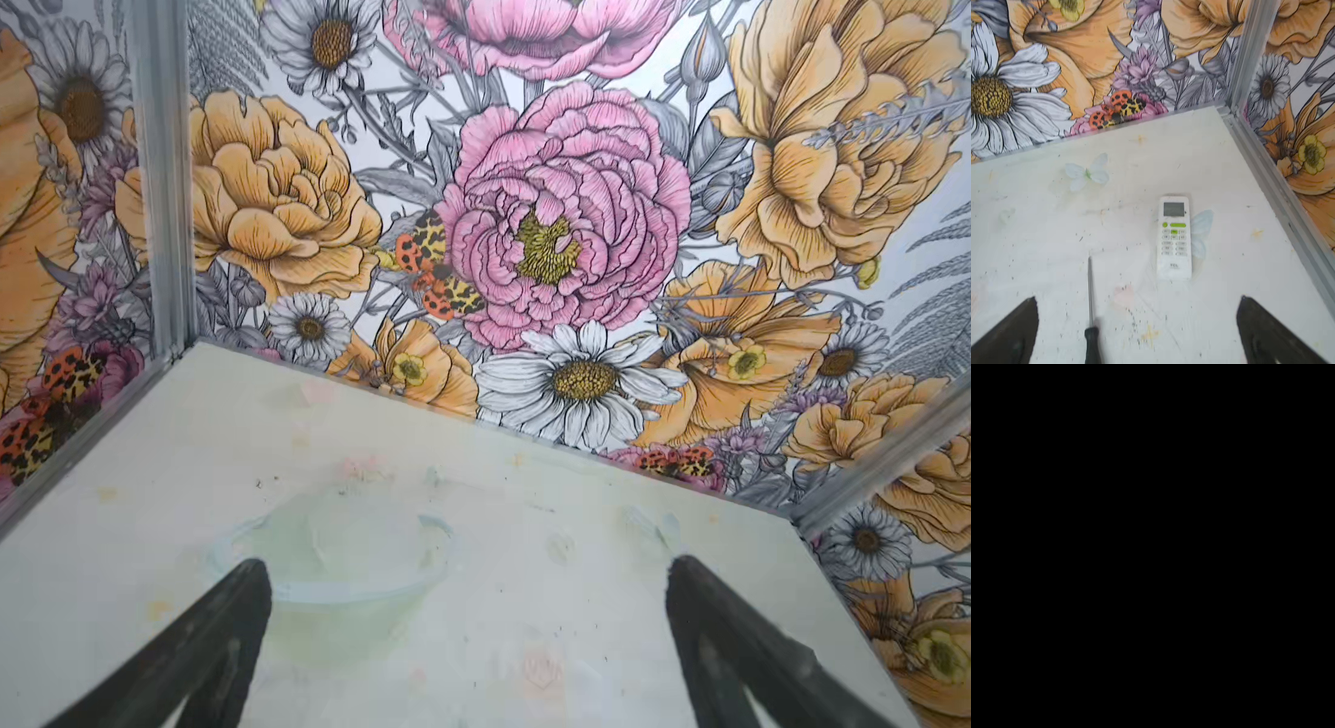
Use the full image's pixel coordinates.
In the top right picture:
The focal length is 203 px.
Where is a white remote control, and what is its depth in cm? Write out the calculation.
Pixel: (1174, 237)
Edge pixels: (1174, 279), (1176, 195)
Size in the image = √((1176 − 1174)² + (279 − 195)²) = 84 px
Actual size ≈ 14.0 cm
Depth = focal length × actual size ÷ size in the image = 203 × 14.0 ÷ 84 = 33.8 cm
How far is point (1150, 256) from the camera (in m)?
0.350
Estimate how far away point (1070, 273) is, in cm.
35.4
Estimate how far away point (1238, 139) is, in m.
0.467
